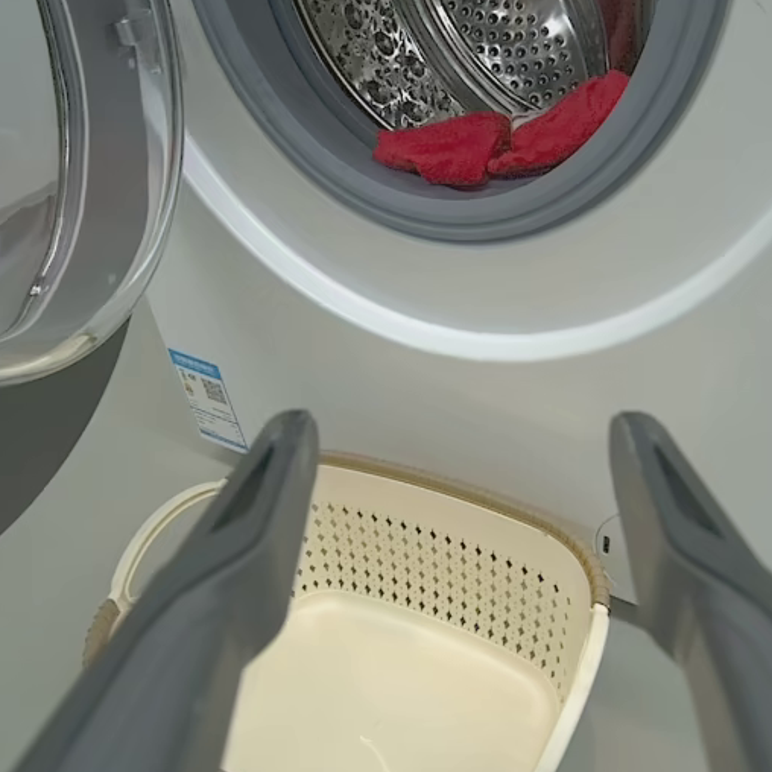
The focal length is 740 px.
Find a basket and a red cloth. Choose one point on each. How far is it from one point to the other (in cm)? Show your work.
Basket: pixel (423, 675), depth ≈ 52.9 cm
Red cloth: pixel (450, 148), depth ≈ 48.1 cm
Difference in the image plane ≈ 36.2 cm
Depth difference = 52.9 − 48.1 = 4.8 cm
Distance = √(difference in the image plane² + depth difference²) = √(36.2² + 4.8²) = 36.5 cm
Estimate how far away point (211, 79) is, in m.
0.479
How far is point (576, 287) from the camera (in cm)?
43.0
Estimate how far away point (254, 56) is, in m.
0.462
